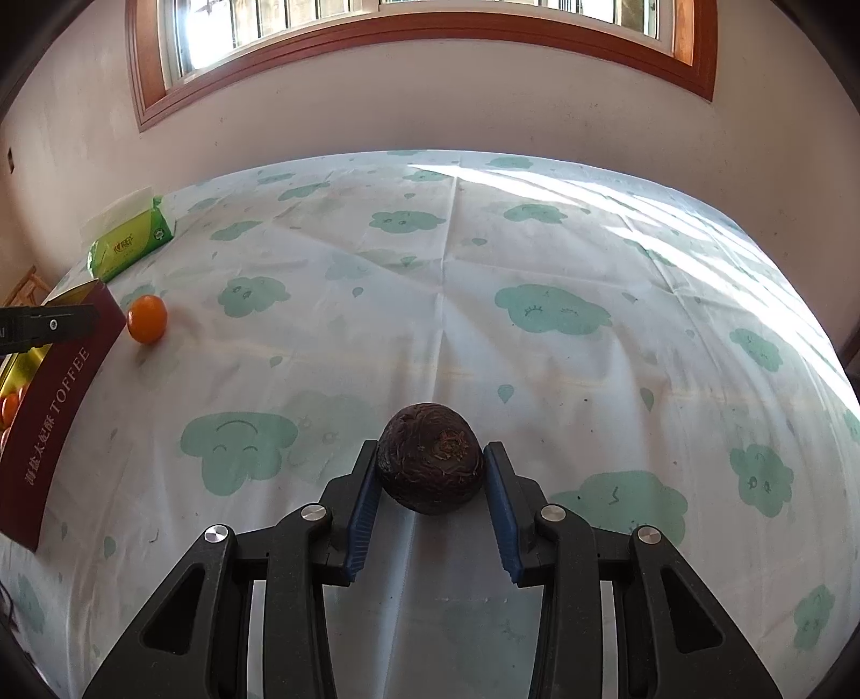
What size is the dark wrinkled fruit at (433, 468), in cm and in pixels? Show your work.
Real size ≈ 3.9 cm
Edges: (399, 411), (457, 508)
Apparent size = sqrt((457 - 399)^2 + (508 - 411)^2) = 113 px
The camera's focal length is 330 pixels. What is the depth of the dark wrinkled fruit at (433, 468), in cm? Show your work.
Depth = focal length * real size / apparent size = 330 * 3.9 / 113 = 11.4 cm
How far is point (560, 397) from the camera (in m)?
0.144
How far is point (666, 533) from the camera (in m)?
0.099
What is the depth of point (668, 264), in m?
0.228
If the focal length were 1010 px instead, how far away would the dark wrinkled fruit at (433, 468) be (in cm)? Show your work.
Depth = focal length * real size / apparent size = 1010 * 3.9 / 113 = 34.9 cm
